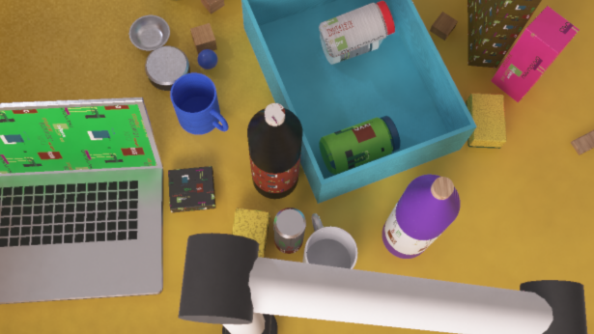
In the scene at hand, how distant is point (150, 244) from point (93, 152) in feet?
0.636

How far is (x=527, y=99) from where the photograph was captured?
1.370 meters

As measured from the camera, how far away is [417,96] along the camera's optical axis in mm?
1363

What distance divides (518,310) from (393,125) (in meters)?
0.558

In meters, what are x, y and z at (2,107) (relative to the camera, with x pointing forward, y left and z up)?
(1.096, 0.467, 0.094)

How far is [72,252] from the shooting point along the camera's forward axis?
1.237 meters

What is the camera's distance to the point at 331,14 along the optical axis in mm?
1416

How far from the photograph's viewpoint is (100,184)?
127.7 centimetres

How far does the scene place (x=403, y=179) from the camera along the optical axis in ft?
4.298

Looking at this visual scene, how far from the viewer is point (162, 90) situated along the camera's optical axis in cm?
135.0

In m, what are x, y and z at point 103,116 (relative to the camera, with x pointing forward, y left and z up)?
(1.134, 0.317, 0.084)

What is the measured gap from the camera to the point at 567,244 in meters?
1.278

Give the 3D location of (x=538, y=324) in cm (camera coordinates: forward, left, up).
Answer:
(77.0, -27.1, -17.7)

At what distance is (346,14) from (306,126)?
0.747 feet

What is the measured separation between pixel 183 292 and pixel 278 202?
62.9 centimetres

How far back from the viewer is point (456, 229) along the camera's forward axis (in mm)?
1282
